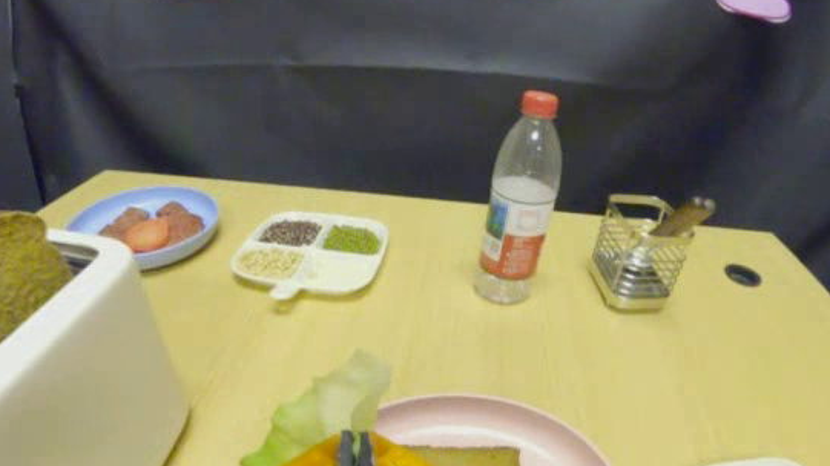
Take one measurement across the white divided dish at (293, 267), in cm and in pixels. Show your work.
Physical size ~ 16.2 cm
Edges: (233, 255), (384, 255)
Apparent size = 384 - 233 = 151 px
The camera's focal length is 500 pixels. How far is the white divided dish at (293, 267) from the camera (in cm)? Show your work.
Depth = focal length * physical size / apparent size = 500 * 16.2 / 151 = 53.6 cm
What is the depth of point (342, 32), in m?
0.731
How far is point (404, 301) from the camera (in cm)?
47.9
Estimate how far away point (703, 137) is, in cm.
71.2
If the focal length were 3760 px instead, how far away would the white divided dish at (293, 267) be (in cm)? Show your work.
Depth = focal length * physical size / apparent size = 3760 * 16.2 / 151 = 403.4 cm
